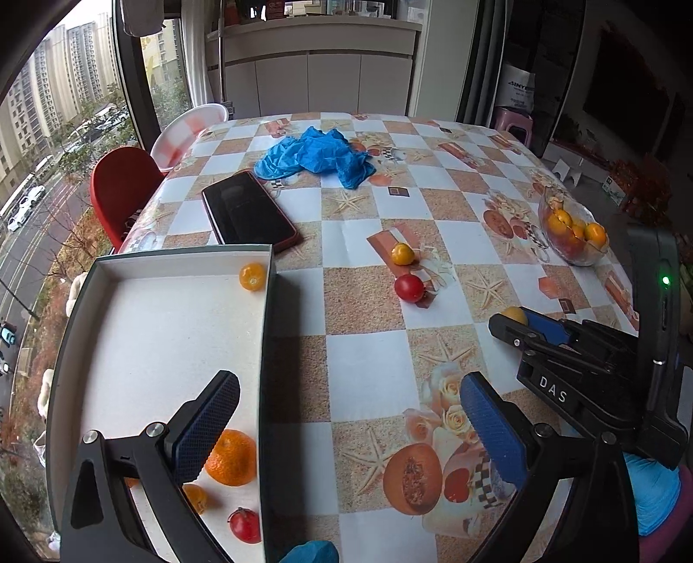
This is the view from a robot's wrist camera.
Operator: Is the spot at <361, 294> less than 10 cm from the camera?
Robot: no
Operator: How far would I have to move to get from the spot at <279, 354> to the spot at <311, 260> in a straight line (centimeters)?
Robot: 9.4 cm
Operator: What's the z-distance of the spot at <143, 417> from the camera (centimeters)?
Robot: 14.5 cm
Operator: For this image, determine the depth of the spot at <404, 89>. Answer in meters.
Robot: 1.179 m
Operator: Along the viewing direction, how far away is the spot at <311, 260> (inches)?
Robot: 9.6 in
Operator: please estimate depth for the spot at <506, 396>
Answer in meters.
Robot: 0.177 m
